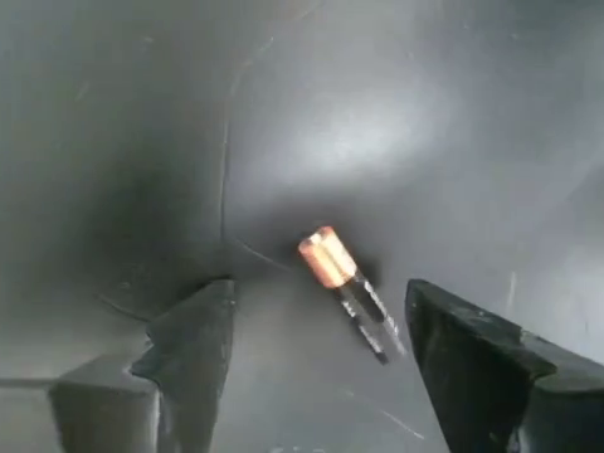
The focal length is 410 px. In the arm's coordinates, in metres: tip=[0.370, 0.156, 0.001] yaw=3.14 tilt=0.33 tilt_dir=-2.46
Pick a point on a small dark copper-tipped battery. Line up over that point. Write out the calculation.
Small dark copper-tipped battery: pixel (347, 288)
Spot straight below the gripper: (312, 295)
Gap right in the image ~ 0.008 m
Gap up in the image ~ 0.003 m
Image right, in the arm's axes = (cos(yaw), sin(yaw)) = (cos(3.14), sin(3.14)) = (-1.000, 0.002)
Image up, in the arm's axes = (-sin(yaw), cos(yaw)) = (-0.002, -1.000)
Move = gap right * image right + gap up * image up = 0.008 * (-1.000, 0.002) + 0.003 * (-0.002, -1.000) = (-0.008, -0.003) m
New position = tip + move = (0.370, 0.156) + (-0.008, -0.003) = (0.362, 0.153) m
Length of the move = sqrt((-0.008)**2 + (-0.003)**2) = 0.009 m
Lined up already (within 0.02 m)? 0.009 < 0.02, so yes
